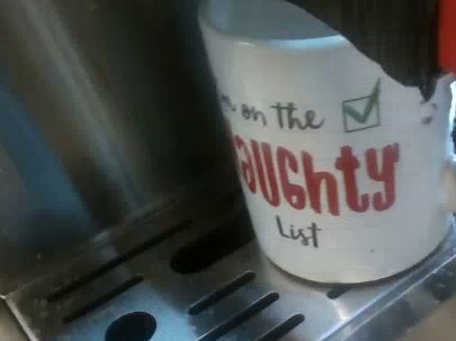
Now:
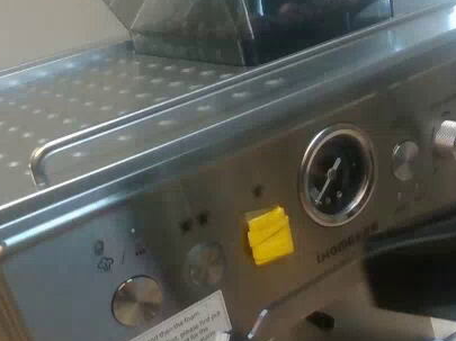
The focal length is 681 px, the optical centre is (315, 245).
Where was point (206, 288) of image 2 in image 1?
out of view
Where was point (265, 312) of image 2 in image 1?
out of view
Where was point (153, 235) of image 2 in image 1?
out of view
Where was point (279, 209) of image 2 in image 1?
out of view
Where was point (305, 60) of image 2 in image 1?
out of view
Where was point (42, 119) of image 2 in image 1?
out of view
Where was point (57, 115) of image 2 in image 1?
out of view
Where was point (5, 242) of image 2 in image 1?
out of view
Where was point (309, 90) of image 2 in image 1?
out of view
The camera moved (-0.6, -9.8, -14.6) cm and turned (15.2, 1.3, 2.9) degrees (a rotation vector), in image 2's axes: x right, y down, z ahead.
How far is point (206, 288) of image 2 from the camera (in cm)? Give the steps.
In image 1: out of view, so can't triangulate
Depth by eye ~ 25.8 cm
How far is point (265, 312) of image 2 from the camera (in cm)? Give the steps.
In image 1: out of view, so can't triangulate
Depth by eye ~ 28.1 cm
